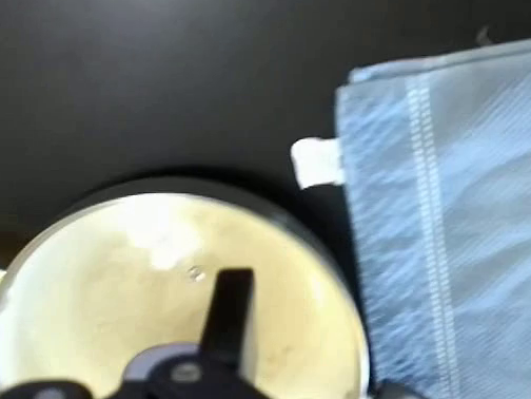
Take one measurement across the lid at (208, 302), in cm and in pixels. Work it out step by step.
Actual size ≈ 24.9 cm
Endpoints: (0, 286), (358, 315)
Apparent size = √((358 - 0)² + (315 - 286)²) = 359 px
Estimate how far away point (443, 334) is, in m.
0.615
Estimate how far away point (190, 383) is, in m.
0.113
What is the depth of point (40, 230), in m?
0.585
